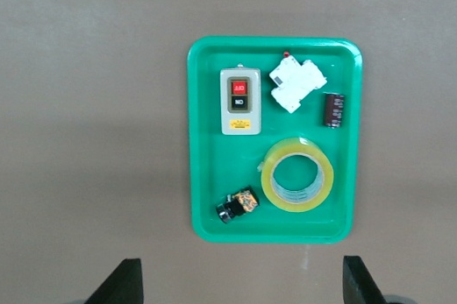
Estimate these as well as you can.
- The tape seen at 291,201 — depth? Use a full sentence.
- As far as I can tell, the tape seen at 291,201 is 21.2 inches from the camera.
- State the lateral offset of the tape seen at 291,201 with respect to the gripper tips. Use a full sentence.
- I need to move sideways to line up with the tape seen at 291,201, and the move is 2.0 inches to the right.
